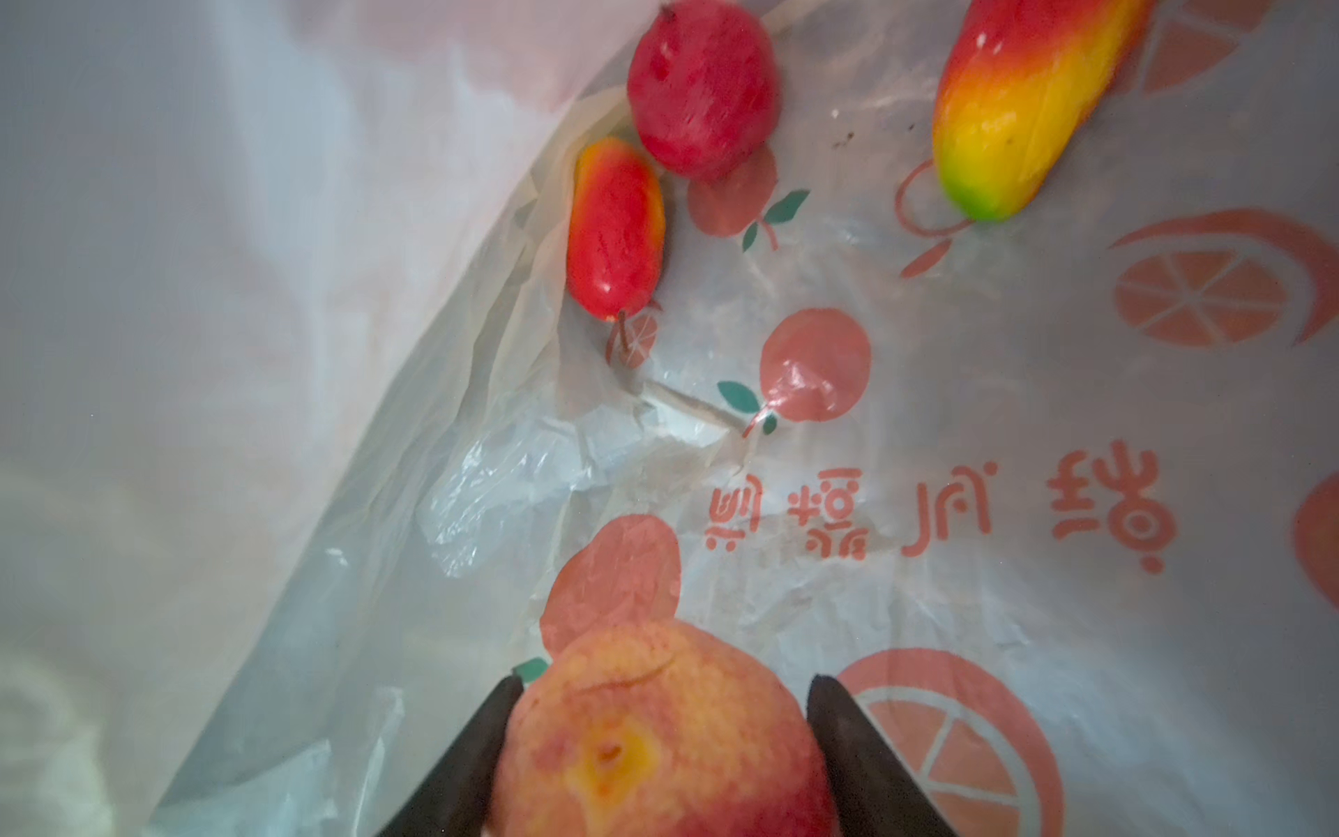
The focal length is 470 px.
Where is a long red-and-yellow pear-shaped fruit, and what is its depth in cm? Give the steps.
Pixel: (1034, 59)
Edge pixels: (957, 40), (1082, 122)
Apparent span = √((1082 − 957)² + (122 − 40)²) = 149 px
Actual span ≈ 4.4 cm
Depth = focal length × actual span / apparent span = 470 × 4.4 / 149 = 13.9 cm
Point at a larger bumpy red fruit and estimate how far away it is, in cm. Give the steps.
Pixel: (704, 79)
Edge pixels: (628, 90), (780, 90)
Apparent span = 780 − 628 = 152 px
Actual span ≈ 6.3 cm
Depth = focal length × actual span / apparent span = 470 × 6.3 / 152 = 19.5 cm
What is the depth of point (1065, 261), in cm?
15.8
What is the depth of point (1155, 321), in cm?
14.6
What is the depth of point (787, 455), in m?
0.20
